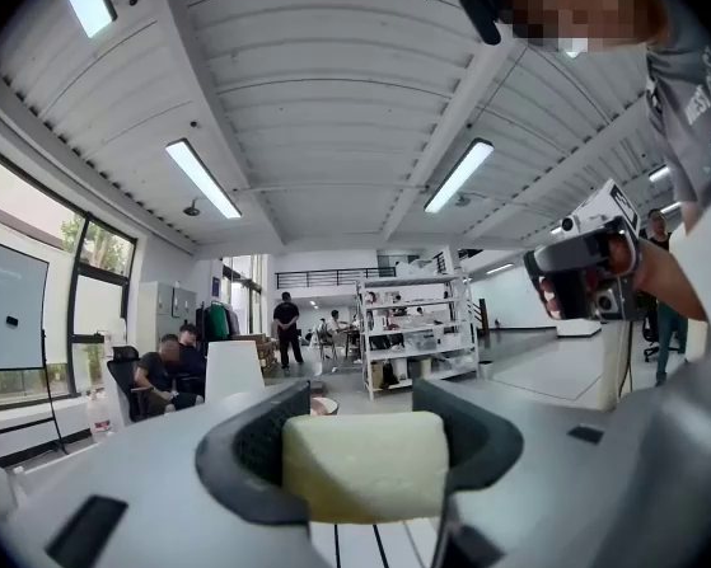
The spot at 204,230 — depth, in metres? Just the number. 2.800
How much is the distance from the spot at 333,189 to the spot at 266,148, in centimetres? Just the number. 99.5
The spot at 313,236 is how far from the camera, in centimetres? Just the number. 360.9
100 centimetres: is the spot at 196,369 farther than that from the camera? yes
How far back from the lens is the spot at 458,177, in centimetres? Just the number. 170.1
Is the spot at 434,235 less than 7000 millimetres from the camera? yes
